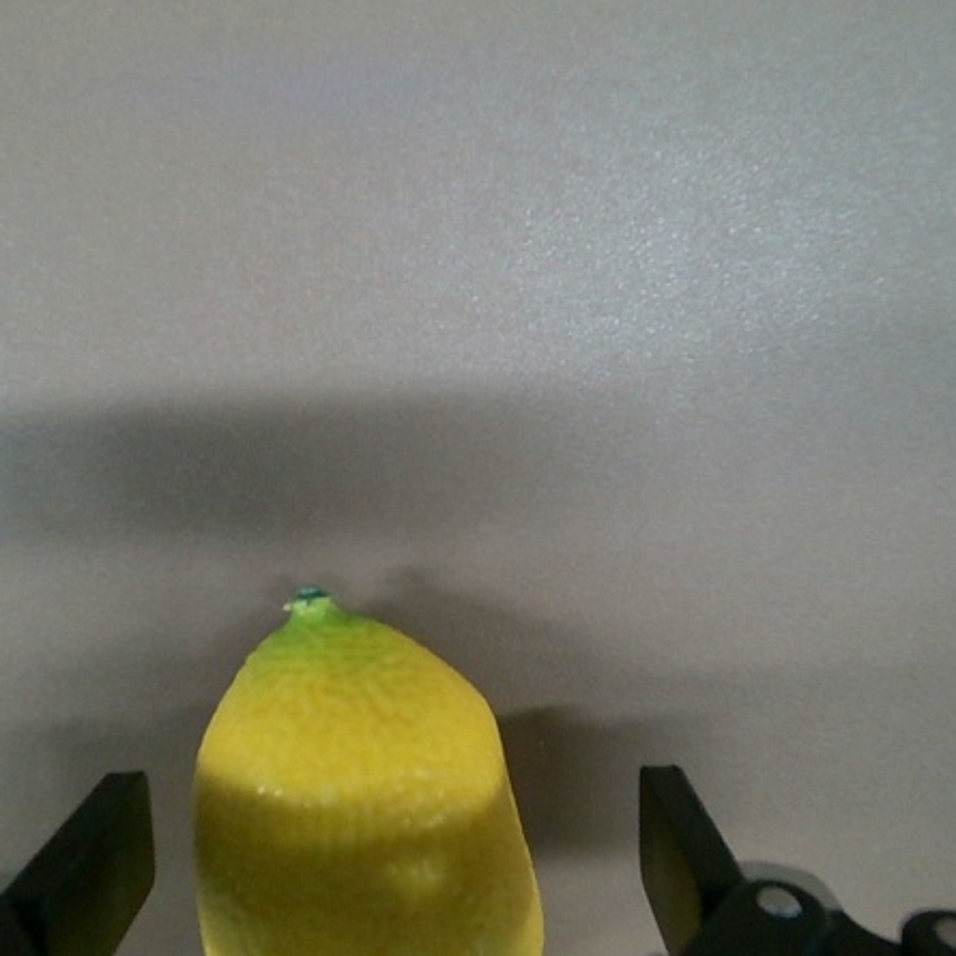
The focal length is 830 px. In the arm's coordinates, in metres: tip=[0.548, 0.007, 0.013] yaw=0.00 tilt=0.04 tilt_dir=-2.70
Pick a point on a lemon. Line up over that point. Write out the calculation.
Lemon: at (364, 849)
Where the gripper would land: (397, 781)
Gap right in the picture ~ -0.002 m
Gap up in the picture ~ 0.008 m, ignoring height (the point only appears below the landing spot because of the viewpoint)
Picture right, in the arm's axes = (cos(yaw), sin(yaw)) = (cos(0.00), sin(0.00)) = (1.000, 0.000)
Picture up, in the arm's axes = (-sin(yaw), cos(yaw)) = (0.000, 1.000)
Move = gap right * picture right + gap up * picture up = -0.002 * (1.000, 0.000) + 0.008 * (0.000, 1.000) = (-0.002, 0.008) m
Goal = tip + move = (0.548, 0.007) + (-0.002, 0.008) = (0.546, 0.015) m
Distance to move = sqrt((-0.002)**2 + 0.008**2) = 0.008 m
Lined up before the move (within 0.02 m)? 0.008 < 0.02, so yes
